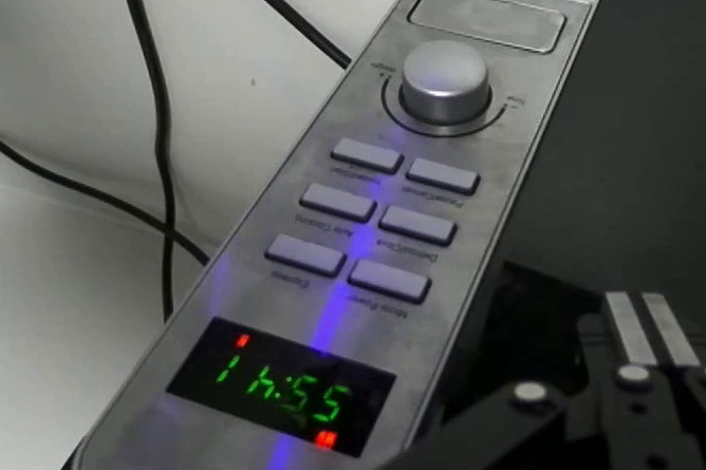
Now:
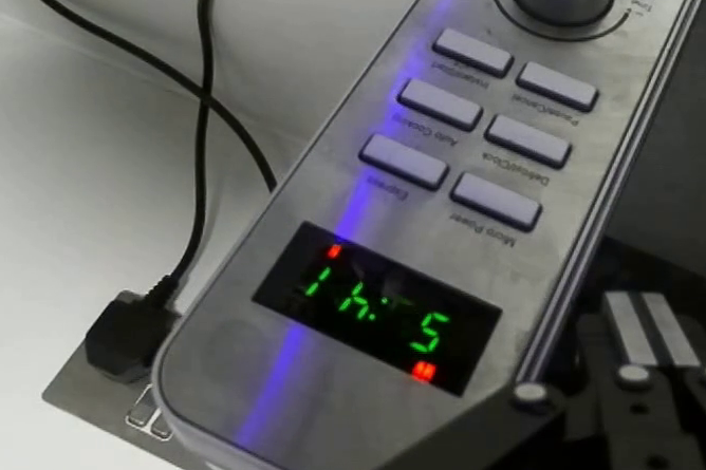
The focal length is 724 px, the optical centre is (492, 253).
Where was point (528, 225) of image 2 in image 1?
[419, 298]
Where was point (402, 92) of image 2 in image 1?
[303, 196]
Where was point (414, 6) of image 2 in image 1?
[315, 122]
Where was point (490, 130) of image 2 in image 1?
[383, 219]
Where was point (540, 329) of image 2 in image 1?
[430, 389]
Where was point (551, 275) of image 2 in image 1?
[440, 340]
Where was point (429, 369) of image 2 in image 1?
[330, 436]
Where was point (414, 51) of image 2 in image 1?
[314, 159]
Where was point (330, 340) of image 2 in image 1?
[238, 420]
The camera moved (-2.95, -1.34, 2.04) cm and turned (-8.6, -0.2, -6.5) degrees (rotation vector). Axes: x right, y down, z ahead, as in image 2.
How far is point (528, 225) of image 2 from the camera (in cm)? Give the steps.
In image 1: (419, 298)
Lens distortion: small
Without the rotation = (419, 298) rotated by (8.6, 0.2, 6.5) degrees = (423, 181)
Parallax in x = 423 - 528 = -105 px
Pixels from centre = 423 - 492 = -69 px
Depth = (focal length * move right - pixels from centre * move ahead) / parallax = (724 * (-2.95) - (-69) * 2.04) / (-105) = (-2135.8 - (-140.76)) / (-105) = -1995.04 / (-105) = 19.0 cm
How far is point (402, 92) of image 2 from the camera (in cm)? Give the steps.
In image 1: (303, 196)
Lens distortion: small
Without the rotation = (303, 196) rotated by (8.6, 0.2, 6.5) degrees = (315, 63)
Parallax in x = 315 - 402 = -87 px
Pixels from centre = 315 - 492 = -177 px
Depth = (focal length * move right - pixels from centre * move ahead) / parallax = (724 * (-2.95) - (-177) * 2.04) / (-87) = (-2135.8 - (-361.08)) / (-87) = -1774.72 / (-87) = 20.4 cm
